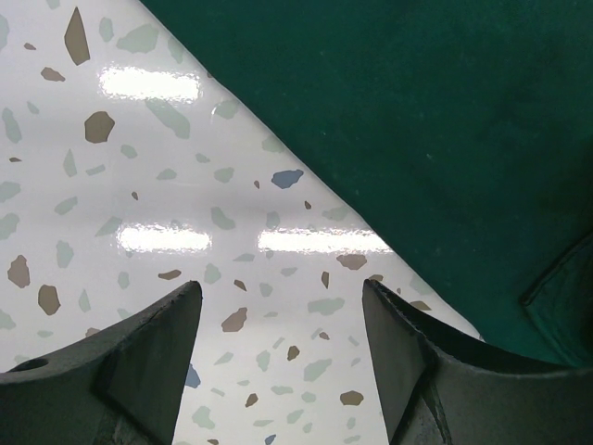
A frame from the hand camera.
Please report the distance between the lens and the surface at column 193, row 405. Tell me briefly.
Measured from the camera, the surface at column 193, row 405 is 25.7 cm away.
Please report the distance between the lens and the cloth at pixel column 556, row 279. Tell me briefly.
Measured from the camera, the cloth at pixel column 556, row 279 is 26.5 cm away.
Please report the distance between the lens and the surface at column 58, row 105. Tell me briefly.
Measured from the camera, the surface at column 58, row 105 is 19.3 cm away.
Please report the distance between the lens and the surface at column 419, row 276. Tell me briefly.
Measured from the camera, the surface at column 419, row 276 is 25.3 cm away.
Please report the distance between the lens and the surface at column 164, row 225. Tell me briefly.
Measured from the camera, the surface at column 164, row 225 is 22.0 cm away.
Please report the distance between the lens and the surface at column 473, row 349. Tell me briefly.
Measured from the camera, the surface at column 473, row 349 is 7.8 cm away.
